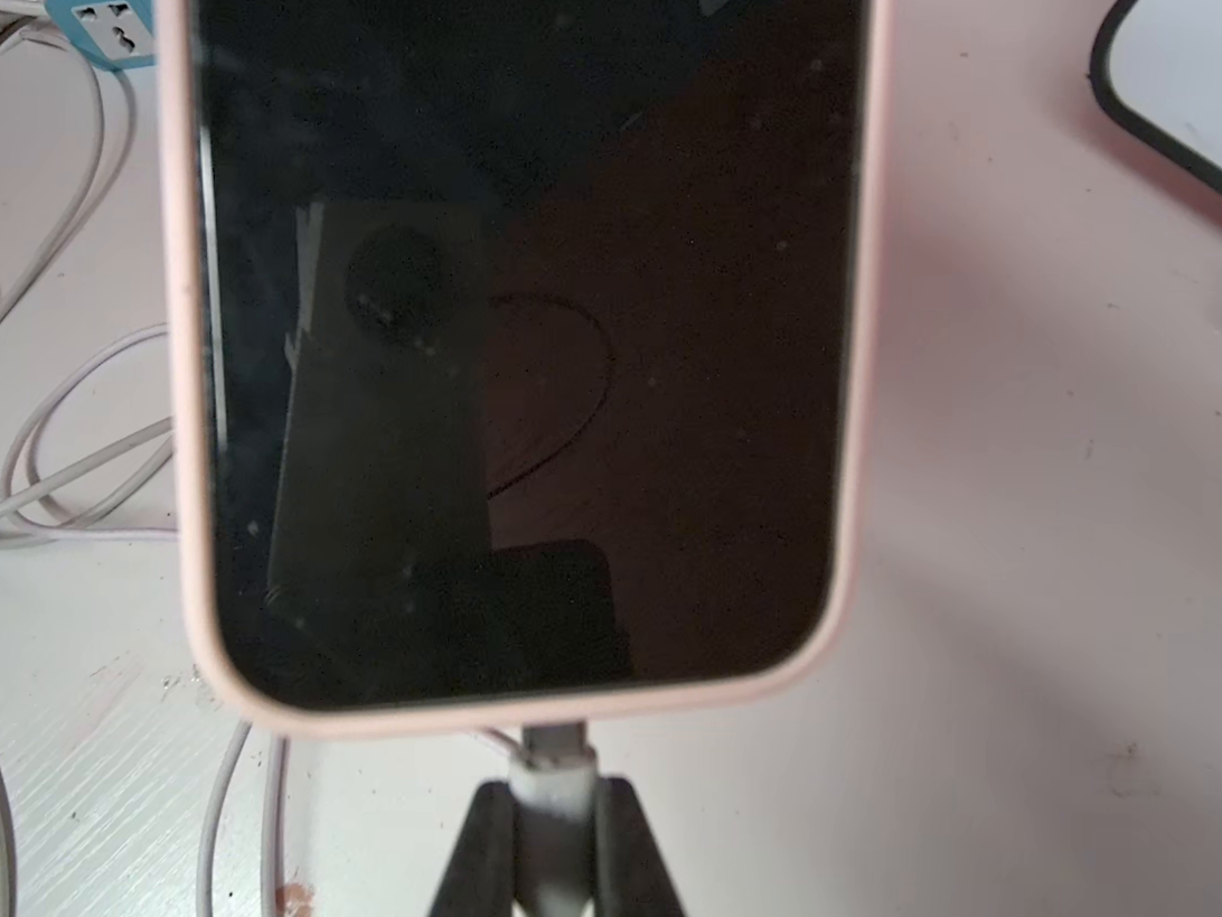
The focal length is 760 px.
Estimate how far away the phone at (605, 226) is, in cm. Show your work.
Real size ≈ 7.3 cm
Edge pixels: (165, 248), (877, 214)
Size in the image = √((877 - 165)² + (248 - 214)²) = 713 px
Distance from the camera = focal length · real size / size in the image = 760 · 7.3 / 713 = 7.8 cm
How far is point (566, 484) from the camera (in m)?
0.079
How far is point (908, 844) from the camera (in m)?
0.215
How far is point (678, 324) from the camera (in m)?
0.080
